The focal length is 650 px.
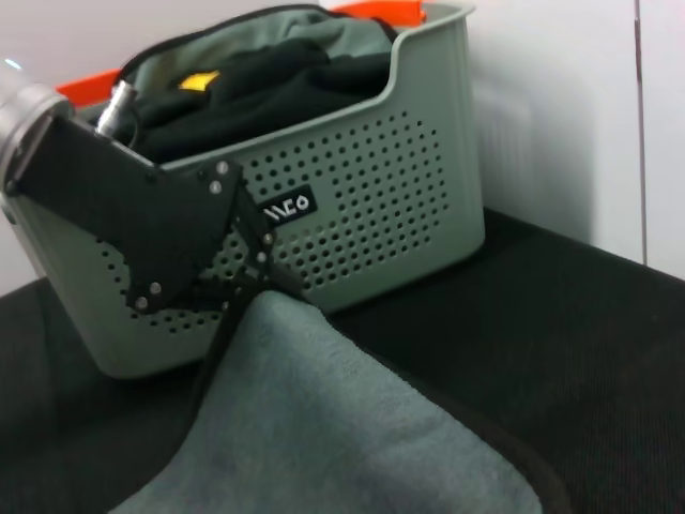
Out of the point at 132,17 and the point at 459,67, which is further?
the point at 132,17

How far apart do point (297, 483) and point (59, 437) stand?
0.202 meters

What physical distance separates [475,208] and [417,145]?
8.0 cm

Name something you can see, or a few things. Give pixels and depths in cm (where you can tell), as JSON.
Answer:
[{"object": "towel", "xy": [322, 429]}, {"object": "white wall", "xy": [557, 107], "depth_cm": 54.0}, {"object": "storage box", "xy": [396, 205], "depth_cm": 47.6}]

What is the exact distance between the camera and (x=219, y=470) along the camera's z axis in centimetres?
36.7

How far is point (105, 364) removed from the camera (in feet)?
1.562

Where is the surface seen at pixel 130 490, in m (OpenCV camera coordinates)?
(-0.129, 0.136, 0.384)

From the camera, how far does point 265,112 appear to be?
41.7cm

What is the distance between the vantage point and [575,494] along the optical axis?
0.311m

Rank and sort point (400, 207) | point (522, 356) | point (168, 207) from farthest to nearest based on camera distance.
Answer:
point (400, 207)
point (522, 356)
point (168, 207)

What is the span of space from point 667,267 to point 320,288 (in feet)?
0.863

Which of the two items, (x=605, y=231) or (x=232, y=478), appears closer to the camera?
(x=232, y=478)

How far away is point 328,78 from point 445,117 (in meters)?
0.091

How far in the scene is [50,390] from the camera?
50.1cm

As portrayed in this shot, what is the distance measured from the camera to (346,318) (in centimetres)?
49.5

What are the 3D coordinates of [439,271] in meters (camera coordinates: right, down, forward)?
(0.072, 0.010, 0.521)

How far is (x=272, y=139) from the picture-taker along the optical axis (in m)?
0.424

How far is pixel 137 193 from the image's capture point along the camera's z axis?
327mm
